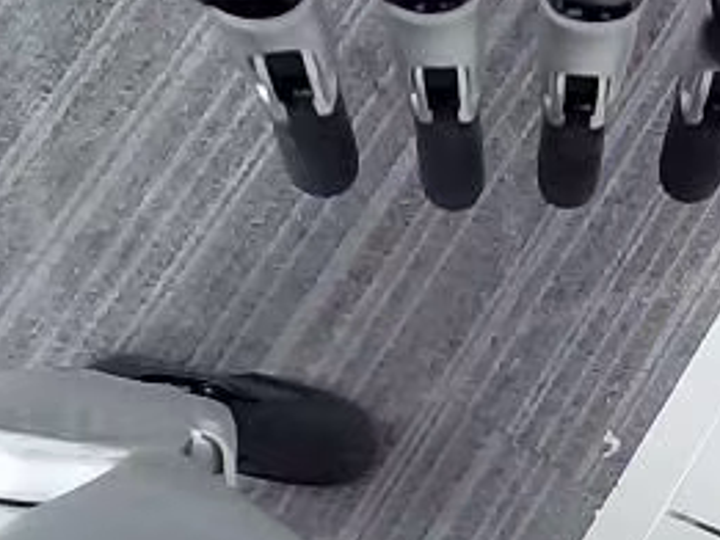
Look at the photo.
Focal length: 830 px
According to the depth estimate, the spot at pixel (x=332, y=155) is 0.174 m from the camera.
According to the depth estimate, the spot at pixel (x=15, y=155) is 0.571 m from the camera.
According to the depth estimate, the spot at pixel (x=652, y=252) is 0.586 m from the camera.
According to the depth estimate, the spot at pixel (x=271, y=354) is 0.572 m from the camera.
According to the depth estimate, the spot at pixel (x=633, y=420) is 0.584 m from the camera.
